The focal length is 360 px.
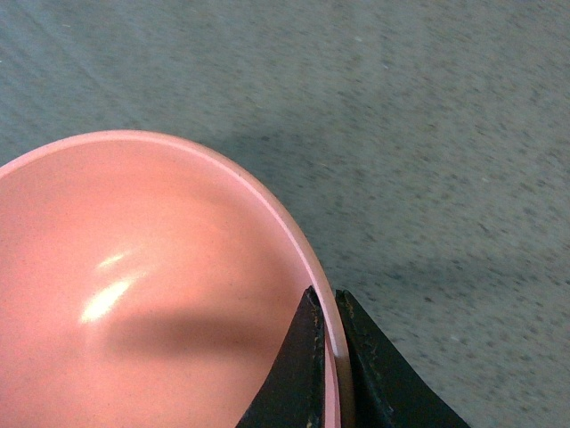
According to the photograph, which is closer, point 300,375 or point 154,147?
point 300,375

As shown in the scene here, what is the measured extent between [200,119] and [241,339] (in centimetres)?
19.0

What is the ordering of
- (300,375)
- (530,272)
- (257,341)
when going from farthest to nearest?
1. (530,272)
2. (257,341)
3. (300,375)

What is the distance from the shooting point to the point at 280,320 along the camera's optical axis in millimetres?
126

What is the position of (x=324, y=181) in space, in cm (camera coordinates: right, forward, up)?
(2.5, 22.5, 2.3)

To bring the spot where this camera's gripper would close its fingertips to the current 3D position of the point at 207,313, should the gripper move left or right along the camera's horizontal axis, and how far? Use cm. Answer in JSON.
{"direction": "left", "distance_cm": 3.7}

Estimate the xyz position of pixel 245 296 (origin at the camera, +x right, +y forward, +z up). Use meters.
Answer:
(-0.015, 0.130, -0.029)

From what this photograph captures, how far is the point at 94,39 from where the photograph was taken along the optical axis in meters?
0.337

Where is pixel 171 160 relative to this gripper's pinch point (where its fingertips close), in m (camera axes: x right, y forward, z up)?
(-0.041, 0.003, 0.039)

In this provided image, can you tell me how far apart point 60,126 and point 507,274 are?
356mm

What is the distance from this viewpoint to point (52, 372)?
134 millimetres

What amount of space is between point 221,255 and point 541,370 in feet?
0.517

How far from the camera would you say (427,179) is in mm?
208

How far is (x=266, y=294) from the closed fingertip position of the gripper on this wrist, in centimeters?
3.1

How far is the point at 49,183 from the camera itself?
11.5cm

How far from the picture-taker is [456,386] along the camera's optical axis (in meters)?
0.171

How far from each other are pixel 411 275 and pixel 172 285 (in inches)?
4.95

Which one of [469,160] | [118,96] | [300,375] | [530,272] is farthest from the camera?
[118,96]

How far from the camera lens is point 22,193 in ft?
0.375

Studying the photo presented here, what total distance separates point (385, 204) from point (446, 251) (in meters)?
0.042

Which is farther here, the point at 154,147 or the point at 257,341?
the point at 257,341

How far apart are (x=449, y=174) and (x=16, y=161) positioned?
7.99 inches

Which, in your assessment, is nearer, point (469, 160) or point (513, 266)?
point (513, 266)

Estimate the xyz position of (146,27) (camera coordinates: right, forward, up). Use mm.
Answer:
(-127, 323, 175)

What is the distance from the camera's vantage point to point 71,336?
137mm

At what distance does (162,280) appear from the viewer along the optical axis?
13.8 cm

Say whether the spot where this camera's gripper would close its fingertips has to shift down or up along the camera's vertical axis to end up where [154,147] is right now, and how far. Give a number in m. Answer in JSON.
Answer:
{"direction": "up", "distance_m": 0.042}
